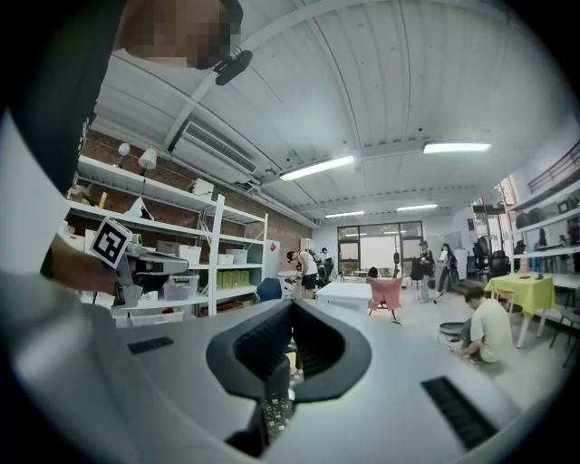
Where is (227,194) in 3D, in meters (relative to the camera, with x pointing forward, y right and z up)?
(2.594, -1.375, 0.802)

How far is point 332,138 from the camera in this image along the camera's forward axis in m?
1.75

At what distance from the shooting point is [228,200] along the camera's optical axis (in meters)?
2.61

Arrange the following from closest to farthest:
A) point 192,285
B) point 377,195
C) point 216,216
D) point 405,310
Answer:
point 192,285, point 216,216, point 405,310, point 377,195

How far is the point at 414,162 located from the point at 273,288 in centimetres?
339.1

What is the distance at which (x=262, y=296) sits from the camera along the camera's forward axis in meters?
2.07

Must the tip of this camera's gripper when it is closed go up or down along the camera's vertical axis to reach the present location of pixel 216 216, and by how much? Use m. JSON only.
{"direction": "up", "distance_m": 0.283}

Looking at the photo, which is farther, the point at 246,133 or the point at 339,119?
the point at 246,133

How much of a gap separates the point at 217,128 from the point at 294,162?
1420 mm

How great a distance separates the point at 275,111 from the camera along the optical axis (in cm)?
136.0

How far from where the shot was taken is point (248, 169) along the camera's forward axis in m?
2.11

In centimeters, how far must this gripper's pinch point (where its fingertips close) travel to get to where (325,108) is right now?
198.9

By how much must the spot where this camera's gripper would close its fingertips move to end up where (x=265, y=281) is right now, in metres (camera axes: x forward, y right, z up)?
(2.092, -0.474, -0.760)

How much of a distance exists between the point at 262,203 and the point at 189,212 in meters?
1.81

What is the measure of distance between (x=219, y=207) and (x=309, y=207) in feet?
9.97

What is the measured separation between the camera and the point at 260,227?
333.8cm

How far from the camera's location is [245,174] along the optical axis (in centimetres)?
224.0

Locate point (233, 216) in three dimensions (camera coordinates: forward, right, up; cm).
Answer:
(224.2, -106.4, 29.7)

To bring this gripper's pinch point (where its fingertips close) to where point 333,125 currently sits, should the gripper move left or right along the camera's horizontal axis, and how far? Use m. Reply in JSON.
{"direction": "right", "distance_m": 0.525}

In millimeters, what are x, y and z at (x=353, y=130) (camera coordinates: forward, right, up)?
(1529, 817, 1425)

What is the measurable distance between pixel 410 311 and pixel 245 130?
446.9 centimetres

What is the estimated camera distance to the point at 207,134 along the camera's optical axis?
1.36 metres

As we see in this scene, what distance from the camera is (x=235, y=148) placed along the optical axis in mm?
1932

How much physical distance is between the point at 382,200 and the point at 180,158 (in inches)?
175.96

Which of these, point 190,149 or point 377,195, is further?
point 377,195

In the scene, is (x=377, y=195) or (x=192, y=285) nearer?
(x=192, y=285)

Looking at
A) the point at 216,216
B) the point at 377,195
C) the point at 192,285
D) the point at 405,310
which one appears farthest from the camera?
the point at 377,195
